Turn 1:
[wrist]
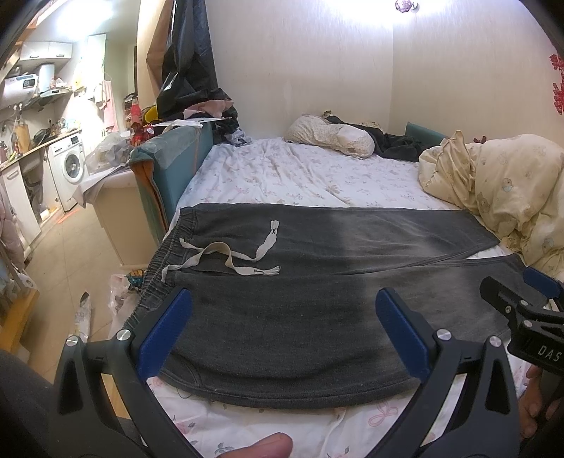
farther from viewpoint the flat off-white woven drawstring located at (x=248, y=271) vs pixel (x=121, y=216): pixel (x=121, y=216)
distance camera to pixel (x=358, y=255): 432 mm
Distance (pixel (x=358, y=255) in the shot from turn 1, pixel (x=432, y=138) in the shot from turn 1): 1253 mm
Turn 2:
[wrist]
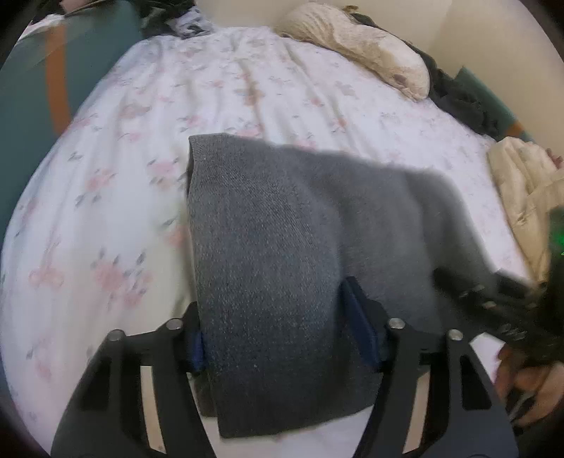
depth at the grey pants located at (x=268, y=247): 105 mm
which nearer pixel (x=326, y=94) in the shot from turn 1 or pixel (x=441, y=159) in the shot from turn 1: pixel (x=441, y=159) in the shot from turn 1
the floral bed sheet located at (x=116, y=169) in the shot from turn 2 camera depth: 164 mm
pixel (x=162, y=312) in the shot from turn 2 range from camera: 124 mm
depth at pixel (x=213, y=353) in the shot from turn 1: 244 mm
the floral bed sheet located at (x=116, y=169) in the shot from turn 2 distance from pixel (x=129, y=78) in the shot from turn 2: 268 mm
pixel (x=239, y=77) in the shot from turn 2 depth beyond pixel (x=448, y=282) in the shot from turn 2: 181 mm
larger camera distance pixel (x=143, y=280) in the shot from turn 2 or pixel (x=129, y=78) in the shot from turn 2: pixel (x=129, y=78) in the shot from turn 2
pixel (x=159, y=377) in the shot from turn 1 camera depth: 198 mm
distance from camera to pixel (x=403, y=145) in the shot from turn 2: 296 mm
